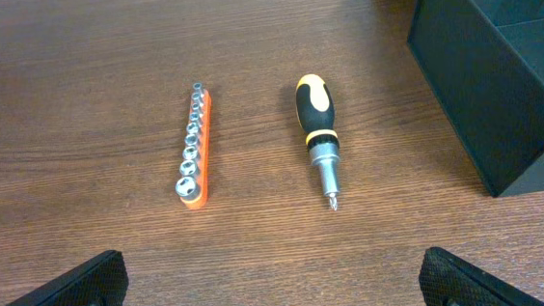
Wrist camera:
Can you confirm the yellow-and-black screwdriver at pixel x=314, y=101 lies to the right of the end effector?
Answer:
yes
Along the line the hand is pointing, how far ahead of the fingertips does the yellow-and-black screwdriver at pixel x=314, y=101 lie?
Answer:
17.0 centimeters
